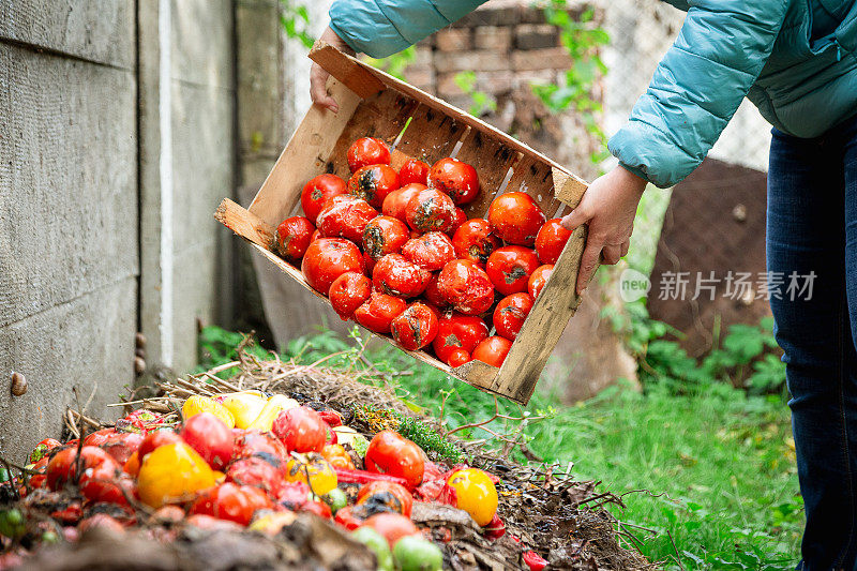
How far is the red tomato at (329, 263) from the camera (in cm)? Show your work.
Edge pixels: (305, 279), (358, 248)
Physical size ~ 20.0 cm
Apparent size = sqrt((358 - 305)**2 + (279 - 248)**2) = 61 px
Focal length ~ 690 px
Distance from the camera = focal length * physical size / apparent size = 690 * 20.0 / 61 = 226.2 cm
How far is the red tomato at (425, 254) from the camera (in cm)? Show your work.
Edge pixels: (401, 252), (455, 252)
Physical size ~ 17.0 cm
Apparent size = 455 - 401 = 54 px
Distance from the camera = focal length * physical size / apparent size = 690 * 17.0 / 54 = 217.2 cm
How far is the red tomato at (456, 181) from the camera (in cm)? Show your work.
Edge pixels: (433, 164), (477, 196)
Physical size ~ 18.3 cm
Apparent size = sqrt((477 - 433)**2 + (196 - 164)**2) = 54 px
Distance from the camera = focal length * physical size / apparent size = 690 * 18.3 / 54 = 233.8 cm
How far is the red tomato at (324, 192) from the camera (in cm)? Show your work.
Edge pixels: (304, 214), (342, 179)
Physical size ~ 18.7 cm
Apparent size = sqrt((342 - 304)**2 + (214 - 179)**2) = 52 px
Distance from the camera = focal length * physical size / apparent size = 690 * 18.7 / 52 = 248.1 cm
